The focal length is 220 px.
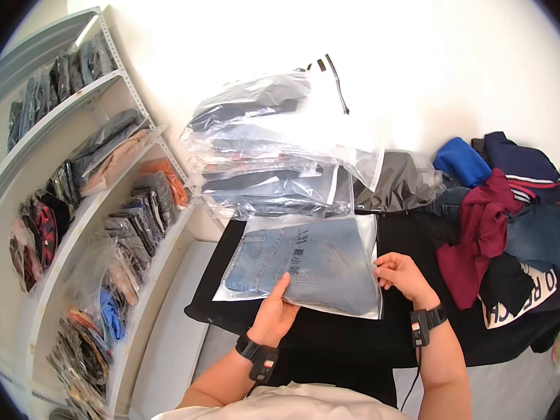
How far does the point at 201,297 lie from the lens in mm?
499

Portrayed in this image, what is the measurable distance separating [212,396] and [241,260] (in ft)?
1.024

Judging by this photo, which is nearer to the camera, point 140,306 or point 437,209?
point 437,209

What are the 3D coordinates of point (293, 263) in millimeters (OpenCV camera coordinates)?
(29, 113, 445)

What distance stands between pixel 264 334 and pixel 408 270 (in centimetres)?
29.6

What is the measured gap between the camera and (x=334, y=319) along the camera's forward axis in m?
0.433

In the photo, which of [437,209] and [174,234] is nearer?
[437,209]

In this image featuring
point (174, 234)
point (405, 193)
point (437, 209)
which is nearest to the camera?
point (437, 209)

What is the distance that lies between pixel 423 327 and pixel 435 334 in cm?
4.4

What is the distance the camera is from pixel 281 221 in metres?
0.588

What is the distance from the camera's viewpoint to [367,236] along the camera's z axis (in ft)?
1.561

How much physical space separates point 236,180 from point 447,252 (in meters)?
0.558

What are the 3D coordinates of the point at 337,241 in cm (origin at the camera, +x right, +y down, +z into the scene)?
(13.2, 7.3, 48.5)

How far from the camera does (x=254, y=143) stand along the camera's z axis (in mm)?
455

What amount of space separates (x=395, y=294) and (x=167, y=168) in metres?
1.058

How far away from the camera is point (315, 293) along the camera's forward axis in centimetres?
39.2

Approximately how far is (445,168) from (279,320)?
64.0 cm

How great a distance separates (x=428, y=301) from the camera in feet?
0.984

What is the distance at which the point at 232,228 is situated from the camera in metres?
0.629

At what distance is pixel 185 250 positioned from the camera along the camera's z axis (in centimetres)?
148.8

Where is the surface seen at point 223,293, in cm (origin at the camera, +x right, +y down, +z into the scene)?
(-12.7, 18.4, 44.0)

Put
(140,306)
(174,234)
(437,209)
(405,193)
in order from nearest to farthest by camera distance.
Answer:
1. (437,209)
2. (405,193)
3. (140,306)
4. (174,234)
